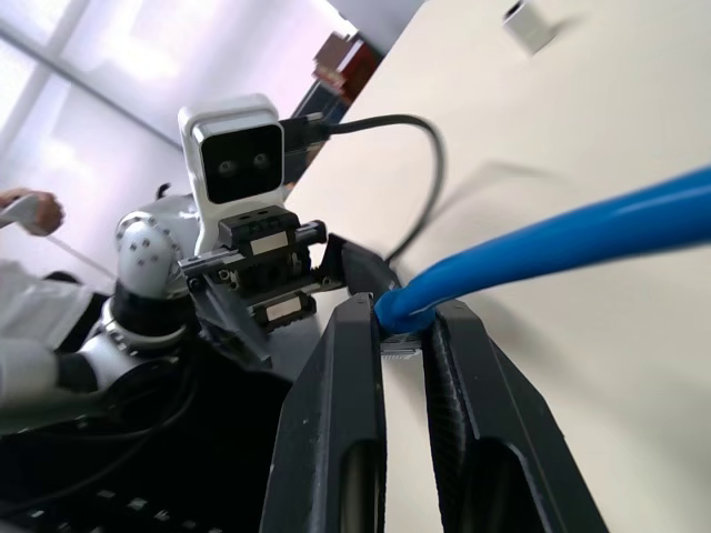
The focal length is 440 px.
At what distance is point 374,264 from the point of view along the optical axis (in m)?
0.21

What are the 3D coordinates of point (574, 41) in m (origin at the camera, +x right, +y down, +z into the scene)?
(0.158, -0.158, 0.303)

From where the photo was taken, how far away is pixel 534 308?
0.708 feet

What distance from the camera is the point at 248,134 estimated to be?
0.20m

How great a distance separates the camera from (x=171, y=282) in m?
0.31

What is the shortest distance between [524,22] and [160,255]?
315mm

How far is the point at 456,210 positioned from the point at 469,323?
23.8 centimetres

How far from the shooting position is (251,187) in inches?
8.66

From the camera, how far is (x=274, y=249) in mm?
218

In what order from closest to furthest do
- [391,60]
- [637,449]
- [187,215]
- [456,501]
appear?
1. [456,501]
2. [637,449]
3. [187,215]
4. [391,60]

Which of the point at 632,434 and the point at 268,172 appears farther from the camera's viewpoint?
the point at 268,172

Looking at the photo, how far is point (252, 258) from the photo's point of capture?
21.2 cm

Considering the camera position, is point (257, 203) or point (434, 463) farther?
point (257, 203)

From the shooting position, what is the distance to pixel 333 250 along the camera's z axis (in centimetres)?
23.5

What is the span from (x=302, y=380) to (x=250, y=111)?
166mm

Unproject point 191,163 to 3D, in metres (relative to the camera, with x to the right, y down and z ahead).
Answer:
(-0.073, -0.047, 0.201)

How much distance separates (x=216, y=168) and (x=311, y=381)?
6.25 inches
